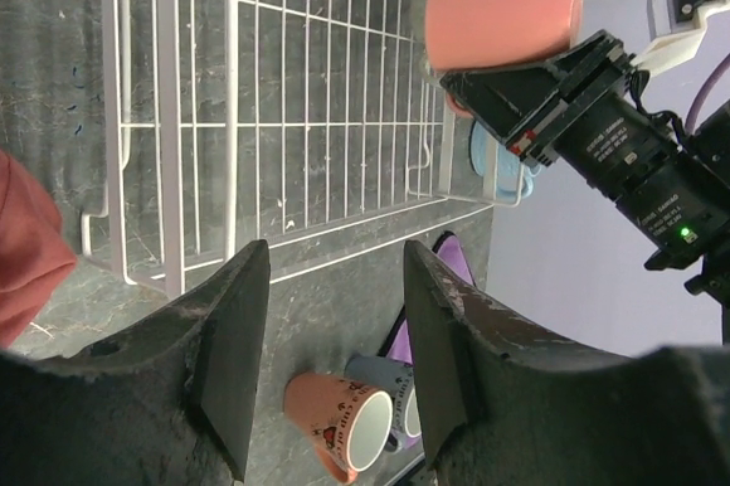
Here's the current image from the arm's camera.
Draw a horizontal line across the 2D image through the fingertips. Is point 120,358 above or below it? Below.
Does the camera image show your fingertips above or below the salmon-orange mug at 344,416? Above.
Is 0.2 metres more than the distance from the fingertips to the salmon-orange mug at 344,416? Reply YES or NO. NO.
